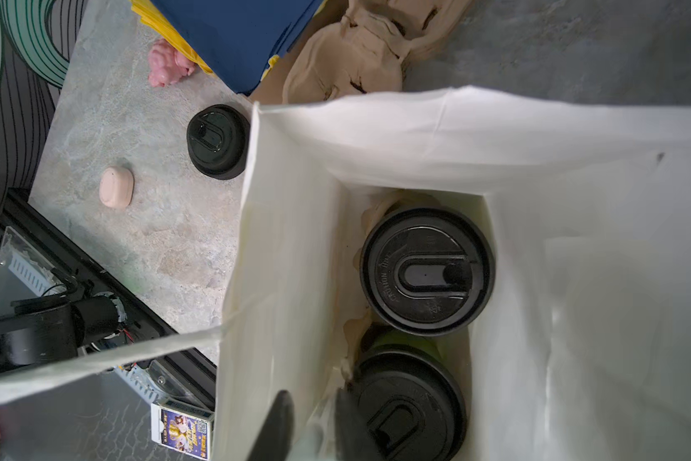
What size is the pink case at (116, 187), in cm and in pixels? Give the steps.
Physical span ≈ 6.2 cm
Edges: (113, 208), (120, 165)
Apparent span = √((120 − 113)² + (208 − 165)²) = 44 px
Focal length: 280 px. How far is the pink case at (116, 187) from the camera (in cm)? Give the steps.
Depth = focal length × physical span / apparent span = 280 × 6.2 / 44 = 39.5 cm
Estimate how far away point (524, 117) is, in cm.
7.0
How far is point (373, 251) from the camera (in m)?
0.20
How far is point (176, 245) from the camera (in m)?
0.42
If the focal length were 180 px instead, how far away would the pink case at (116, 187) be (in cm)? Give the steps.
Depth = focal length × physical span / apparent span = 180 × 6.2 / 44 = 25.4 cm
